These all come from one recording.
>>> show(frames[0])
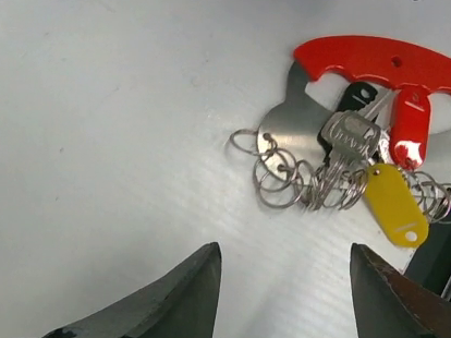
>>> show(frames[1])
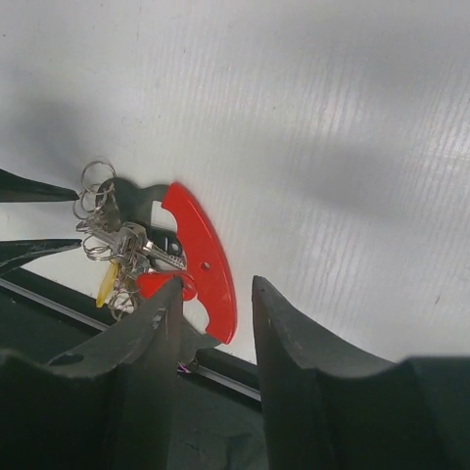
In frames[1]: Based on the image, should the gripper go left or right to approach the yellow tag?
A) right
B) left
B)
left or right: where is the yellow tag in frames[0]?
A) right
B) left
A)
